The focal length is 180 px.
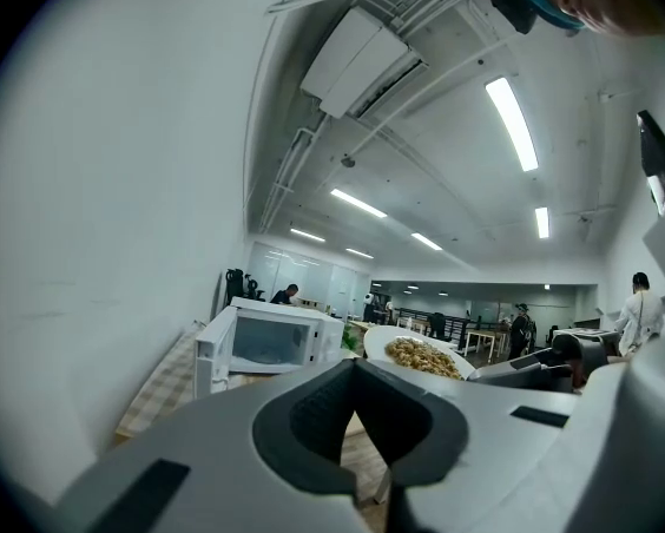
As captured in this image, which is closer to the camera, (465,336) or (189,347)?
(189,347)

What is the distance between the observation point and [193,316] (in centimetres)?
124.6

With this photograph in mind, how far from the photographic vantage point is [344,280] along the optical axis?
18.873 feet

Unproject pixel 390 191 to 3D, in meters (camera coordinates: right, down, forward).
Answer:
(1.271, -1.683, 3.680)

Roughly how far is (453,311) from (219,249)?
6.395 meters

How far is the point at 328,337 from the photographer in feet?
2.257

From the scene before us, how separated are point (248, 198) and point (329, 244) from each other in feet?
11.157

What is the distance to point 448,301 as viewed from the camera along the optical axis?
5.122m

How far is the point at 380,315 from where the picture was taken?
5226 millimetres

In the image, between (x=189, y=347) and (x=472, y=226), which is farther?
(x=472, y=226)

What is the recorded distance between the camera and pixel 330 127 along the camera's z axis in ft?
8.058

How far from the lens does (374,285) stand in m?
5.841

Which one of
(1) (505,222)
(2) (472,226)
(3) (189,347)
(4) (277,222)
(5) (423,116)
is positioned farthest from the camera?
(4) (277,222)

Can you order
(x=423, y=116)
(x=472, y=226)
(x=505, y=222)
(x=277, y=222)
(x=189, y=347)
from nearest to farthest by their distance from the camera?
1. (x=189, y=347)
2. (x=423, y=116)
3. (x=505, y=222)
4. (x=472, y=226)
5. (x=277, y=222)

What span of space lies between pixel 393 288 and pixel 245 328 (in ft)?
18.623

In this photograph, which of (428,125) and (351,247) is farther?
(351,247)

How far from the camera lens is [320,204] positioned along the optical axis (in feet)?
16.583

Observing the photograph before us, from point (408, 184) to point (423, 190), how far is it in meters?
0.358

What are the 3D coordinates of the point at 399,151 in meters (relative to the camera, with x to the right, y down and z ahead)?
(0.959, -1.736, 2.303)

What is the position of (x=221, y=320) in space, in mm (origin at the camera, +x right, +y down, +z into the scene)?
(-259, 121, 370)

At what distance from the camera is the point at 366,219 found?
5.286m

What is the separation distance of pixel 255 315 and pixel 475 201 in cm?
402.4

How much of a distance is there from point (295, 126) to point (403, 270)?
4871mm
